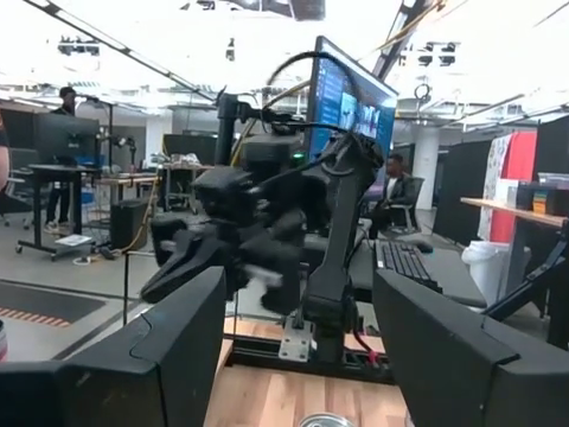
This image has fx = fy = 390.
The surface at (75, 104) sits 192.2 inches from the camera.
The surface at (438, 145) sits 215.8 inches from the camera.
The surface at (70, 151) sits 153.0 inches from the camera.
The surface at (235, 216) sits 14.3 inches from the camera.
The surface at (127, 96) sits 209.0 inches from the camera.
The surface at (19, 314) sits 102.2 inches from the camera.
